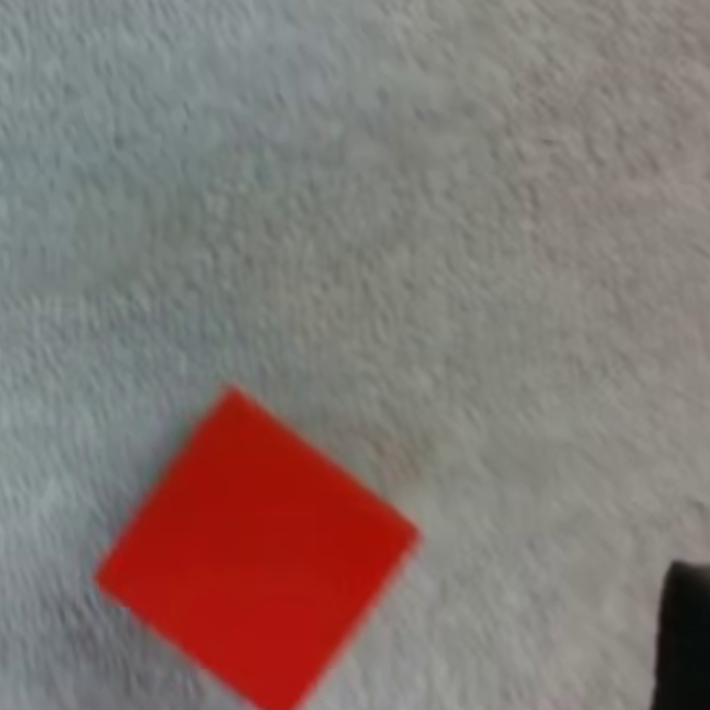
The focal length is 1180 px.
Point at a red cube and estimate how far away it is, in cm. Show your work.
Location: (255, 553)
Edges: (160, 483), (354, 629)
Size in pixels = sqrt((354 - 160)^2 + (629 - 483)^2) = 243 px
Actual size: about 4.0 cm
Depth = focal length * actual size / size in pixels = 1180 * 4.0 / 243 = 19.4 cm
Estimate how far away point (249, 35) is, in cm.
23.6
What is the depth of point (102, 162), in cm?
23.5
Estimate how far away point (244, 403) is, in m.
0.196
